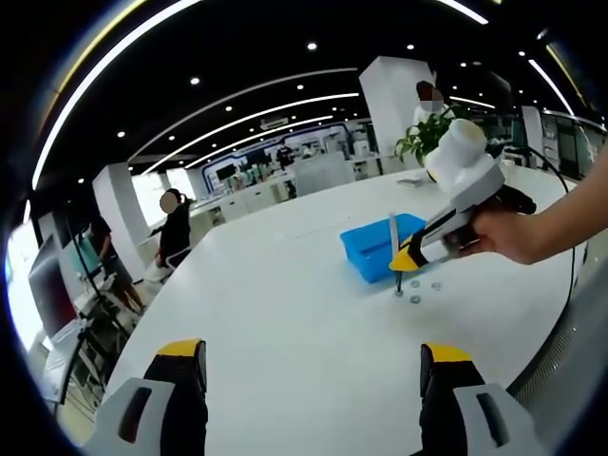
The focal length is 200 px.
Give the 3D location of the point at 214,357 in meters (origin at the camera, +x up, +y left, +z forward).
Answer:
(-0.177, 0.162, 0.256)

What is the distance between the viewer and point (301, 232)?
2.083 feet

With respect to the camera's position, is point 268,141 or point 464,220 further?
point 268,141

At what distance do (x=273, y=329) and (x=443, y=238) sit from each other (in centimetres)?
26.9

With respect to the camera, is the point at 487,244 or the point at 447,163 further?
the point at 487,244

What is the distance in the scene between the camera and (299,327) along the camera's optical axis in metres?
0.286

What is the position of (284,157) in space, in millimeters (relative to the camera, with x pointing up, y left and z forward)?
(2321, 797, 4793)

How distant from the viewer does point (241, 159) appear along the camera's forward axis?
4.756 meters

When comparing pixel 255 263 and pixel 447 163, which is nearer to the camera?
pixel 447 163

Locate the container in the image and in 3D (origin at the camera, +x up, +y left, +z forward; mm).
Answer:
[379,245], at (3, -139, 421)

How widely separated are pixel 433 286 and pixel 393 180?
2.793ft

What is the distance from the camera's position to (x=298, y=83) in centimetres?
310.5

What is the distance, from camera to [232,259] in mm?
585

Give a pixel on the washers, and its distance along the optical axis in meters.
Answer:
(415, 299), 0.266 meters

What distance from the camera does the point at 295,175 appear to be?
1.637 m

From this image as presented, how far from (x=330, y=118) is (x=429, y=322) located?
5612 millimetres

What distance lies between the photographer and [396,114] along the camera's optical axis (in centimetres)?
251.2

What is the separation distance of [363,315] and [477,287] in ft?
0.629

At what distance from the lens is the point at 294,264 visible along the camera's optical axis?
1.513 ft
